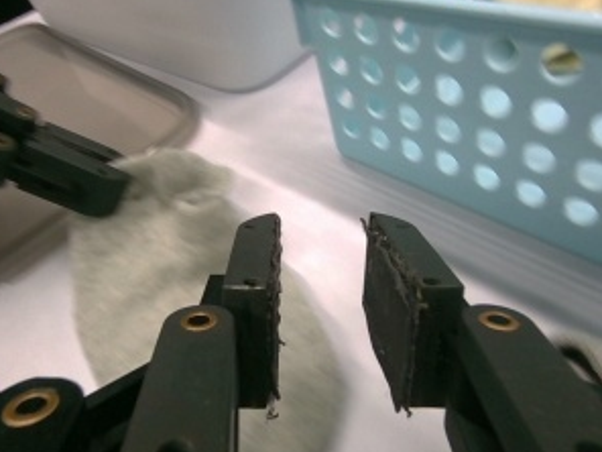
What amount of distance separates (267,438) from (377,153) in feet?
0.381

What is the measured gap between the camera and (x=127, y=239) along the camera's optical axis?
0.182 metres

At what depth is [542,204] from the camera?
0.145 metres

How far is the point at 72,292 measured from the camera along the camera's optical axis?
0.185 metres

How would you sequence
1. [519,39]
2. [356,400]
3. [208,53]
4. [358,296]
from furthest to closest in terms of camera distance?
[208,53], [358,296], [356,400], [519,39]

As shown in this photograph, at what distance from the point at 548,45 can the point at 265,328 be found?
9.6 cm

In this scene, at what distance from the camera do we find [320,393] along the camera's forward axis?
0.137 m

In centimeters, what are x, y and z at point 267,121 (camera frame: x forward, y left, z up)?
(24.2, 1.9, 5.7)

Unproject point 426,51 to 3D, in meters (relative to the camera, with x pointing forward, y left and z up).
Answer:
(0.134, -0.038, 0.053)

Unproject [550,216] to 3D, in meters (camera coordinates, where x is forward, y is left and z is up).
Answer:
(0.145, -0.081, 0.003)

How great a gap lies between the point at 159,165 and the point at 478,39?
127 mm

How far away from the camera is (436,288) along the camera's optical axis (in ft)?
0.241

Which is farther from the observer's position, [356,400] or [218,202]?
[218,202]

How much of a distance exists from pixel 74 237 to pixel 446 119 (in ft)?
0.506

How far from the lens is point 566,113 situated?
0.387 feet

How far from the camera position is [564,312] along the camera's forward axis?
0.459 ft

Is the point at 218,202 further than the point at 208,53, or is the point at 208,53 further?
the point at 208,53

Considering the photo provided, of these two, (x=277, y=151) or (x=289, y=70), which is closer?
(x=277, y=151)

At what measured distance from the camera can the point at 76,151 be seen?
0.576ft

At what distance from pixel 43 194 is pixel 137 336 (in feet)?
0.230

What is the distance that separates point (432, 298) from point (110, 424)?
53mm

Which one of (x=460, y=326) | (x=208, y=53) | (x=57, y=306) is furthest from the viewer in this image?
(x=208, y=53)

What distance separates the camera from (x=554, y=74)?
0.114 metres
